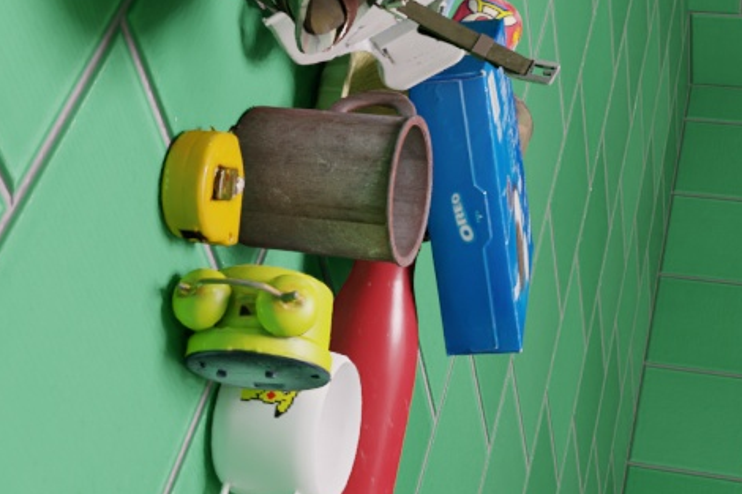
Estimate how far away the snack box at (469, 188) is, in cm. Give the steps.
Edges: (460, 59), (499, 354)
Real span ≈ 21.7 cm
Span in the image = √((499 − 460)² + (354 − 59)²) = 298 px
Focal length ≈ 1450 px
Distance from the camera = focal length × real span / span in the image = 1450 × 21.7 / 298 = 105.6 cm
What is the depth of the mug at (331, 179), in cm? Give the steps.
Edges: (243, 179), (431, 179)
Real span ≈ 11.5 cm
Span in the image = 431 − 243 = 188 px
Distance from the camera = focal length × real span / span in the image = 1450 × 11.5 / 188 = 88.7 cm
